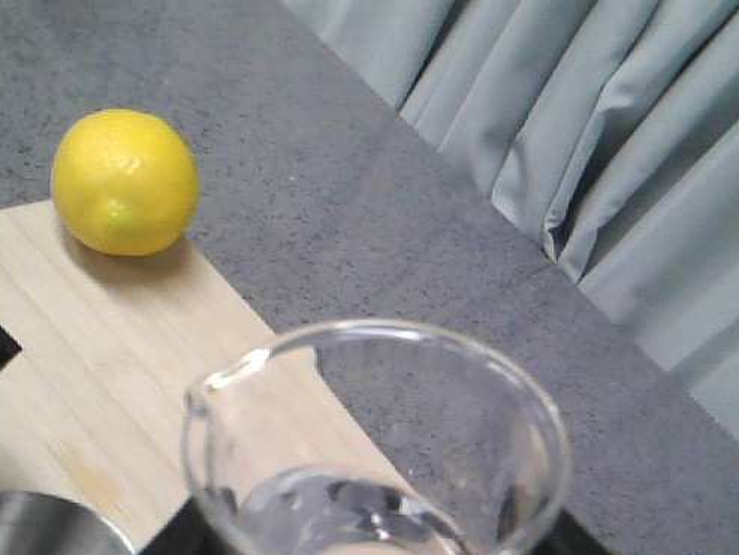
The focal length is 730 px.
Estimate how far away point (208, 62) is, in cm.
57.2
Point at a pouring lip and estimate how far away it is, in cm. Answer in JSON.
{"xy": [522, 539], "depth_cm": 9.9}
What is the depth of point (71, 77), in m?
0.472
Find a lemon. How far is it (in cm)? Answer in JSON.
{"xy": [123, 168], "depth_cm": 32.0}
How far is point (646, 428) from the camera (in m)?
0.542
